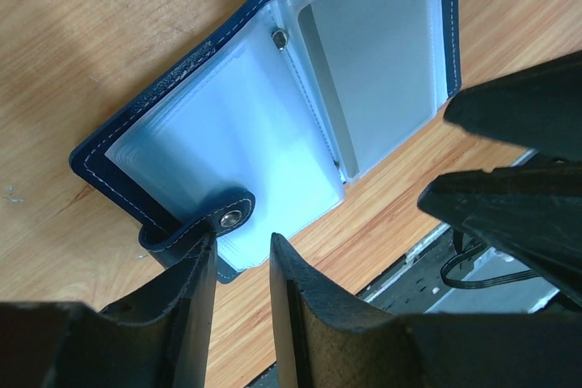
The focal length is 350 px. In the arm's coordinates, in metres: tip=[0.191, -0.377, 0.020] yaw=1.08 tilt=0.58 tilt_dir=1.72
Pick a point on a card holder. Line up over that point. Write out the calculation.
Card holder: at (230, 153)
Spot straight below the gripper: (237, 232)
Error right in the image ≈ -0.004 m
Error up in the image ≈ 0.040 m
Image right, in the arm's axes = (cos(yaw), sin(yaw)) = (cos(1.08), sin(1.08)) = (0.471, 0.882)
Image up, in the arm's axes = (-sin(yaw), cos(yaw)) = (-0.882, 0.471)
Move = error right * image right + error up * image up = -0.004 * (0.471, 0.882) + 0.040 * (-0.882, 0.471) = (-0.037, 0.015) m
Target = tip + move = (0.191, -0.377) + (-0.037, 0.015) = (0.154, -0.362) m
Distance to move = sqrt((-0.037)^2 + 0.015^2) = 0.040 m
Already lined up (within 0.02 m)? 0.040 >= 0.02, so no
